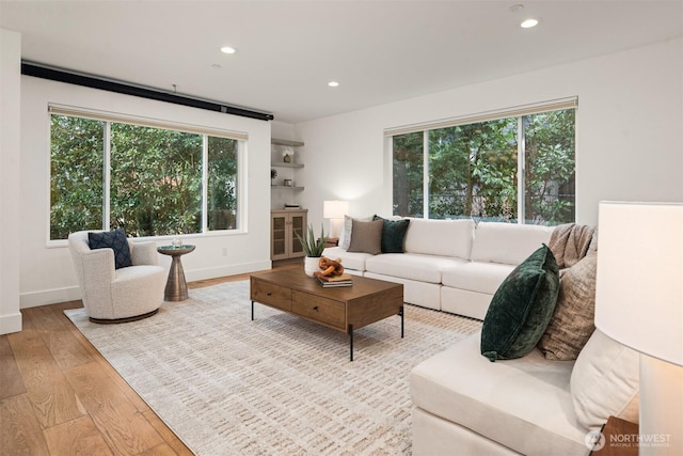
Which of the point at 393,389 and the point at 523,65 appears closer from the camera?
the point at 393,389

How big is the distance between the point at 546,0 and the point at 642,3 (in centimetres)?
71

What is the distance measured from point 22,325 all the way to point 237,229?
294 centimetres

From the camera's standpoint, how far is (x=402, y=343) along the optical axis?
294cm

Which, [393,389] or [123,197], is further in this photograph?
[123,197]

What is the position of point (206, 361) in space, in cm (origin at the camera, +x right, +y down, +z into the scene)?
(-94, 93, 263)

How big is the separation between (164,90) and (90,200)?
5.38 feet

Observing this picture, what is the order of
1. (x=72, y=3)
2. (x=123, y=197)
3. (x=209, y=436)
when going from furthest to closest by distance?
(x=123, y=197), (x=72, y=3), (x=209, y=436)

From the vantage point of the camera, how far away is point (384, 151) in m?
5.61

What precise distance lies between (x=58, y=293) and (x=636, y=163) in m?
6.02

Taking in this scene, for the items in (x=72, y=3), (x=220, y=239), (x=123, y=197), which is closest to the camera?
(x=72, y=3)

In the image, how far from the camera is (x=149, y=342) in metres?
2.98

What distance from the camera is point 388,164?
566 centimetres

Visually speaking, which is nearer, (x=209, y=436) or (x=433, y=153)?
(x=209, y=436)

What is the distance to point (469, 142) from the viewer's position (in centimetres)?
486

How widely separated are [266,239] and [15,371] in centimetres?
387

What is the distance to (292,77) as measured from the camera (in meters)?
4.32

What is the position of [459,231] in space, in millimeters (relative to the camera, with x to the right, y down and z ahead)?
(1334, 36, 4262)

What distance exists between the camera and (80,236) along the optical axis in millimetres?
3564

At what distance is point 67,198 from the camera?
427cm

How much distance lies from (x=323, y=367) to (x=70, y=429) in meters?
1.38

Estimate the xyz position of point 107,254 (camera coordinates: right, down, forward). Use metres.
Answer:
(-2.05, 0.23, 3.29)

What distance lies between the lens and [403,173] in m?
5.55
